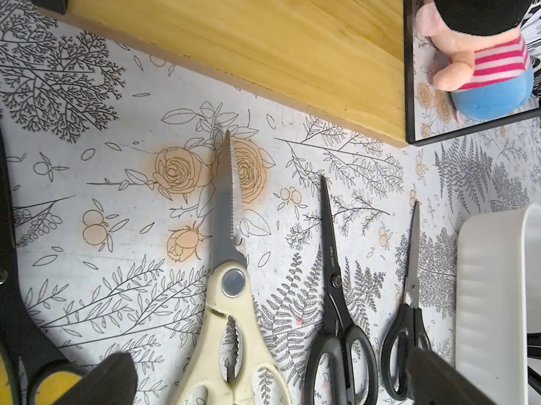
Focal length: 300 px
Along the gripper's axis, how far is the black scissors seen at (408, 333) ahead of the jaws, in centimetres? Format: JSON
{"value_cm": 12.3}
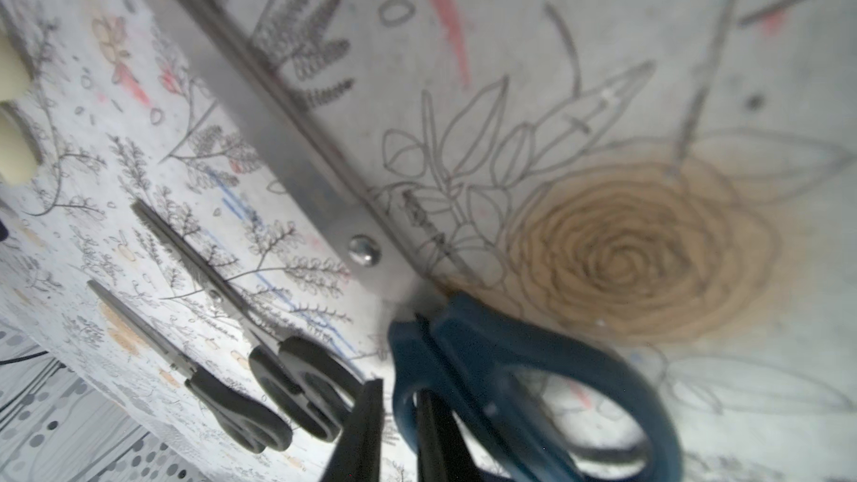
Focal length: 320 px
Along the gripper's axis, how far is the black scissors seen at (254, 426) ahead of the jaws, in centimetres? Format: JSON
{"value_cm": 5.3}
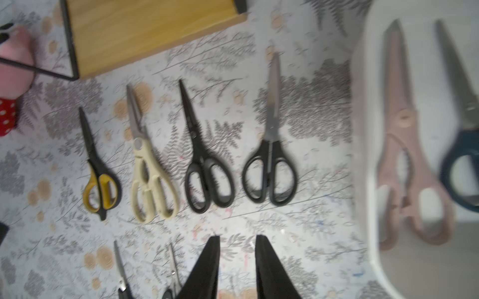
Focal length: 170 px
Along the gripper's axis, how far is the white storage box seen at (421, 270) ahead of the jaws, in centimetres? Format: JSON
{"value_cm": 4.2}
